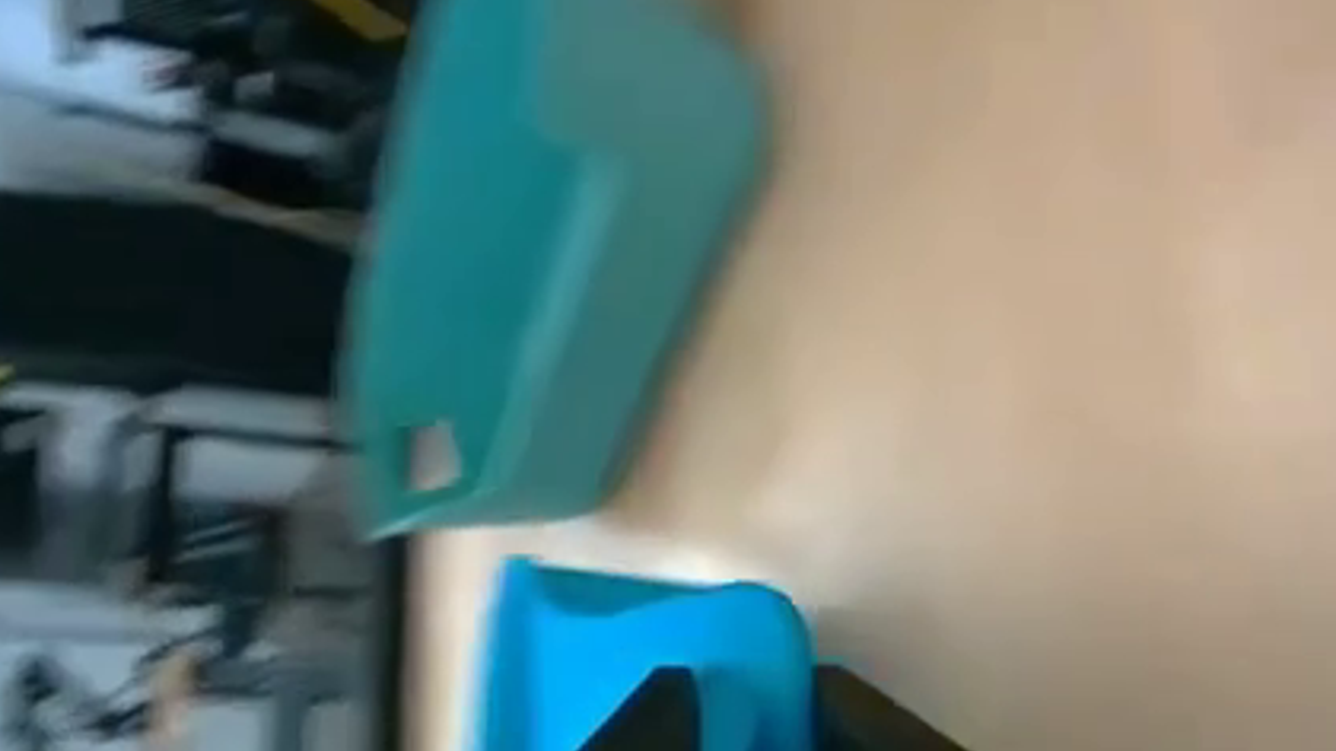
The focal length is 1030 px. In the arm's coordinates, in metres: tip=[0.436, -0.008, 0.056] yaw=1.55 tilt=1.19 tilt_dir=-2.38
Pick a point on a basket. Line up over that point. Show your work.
Basket: at (545, 230)
Where the gripper would land: (749, 707)
Error right in the image ≈ -0.156 m
Error up in the image ≈ 0.179 m
Image right, in the arm's axes = (cos(yaw), sin(yaw)) = (cos(1.55), sin(1.55)) = (0.021, 1.000)
Image up, in the arm's axes = (-sin(yaw), cos(yaw)) = (-1.000, 0.021)
Move = error right × image right + error up × image up = -0.156 × (0.021, 1.000) + 0.179 × (-1.000, 0.021) = (-0.182, -0.152) m
New position = tip + move = (0.436, -0.008) + (-0.182, -0.152) = (0.254, -0.160) m
Length of the move = √((-0.182)² + (-0.152)²) = 0.237 m
Already lined up (within 0.02 m)? 0.237 ≥ 0.02, so no
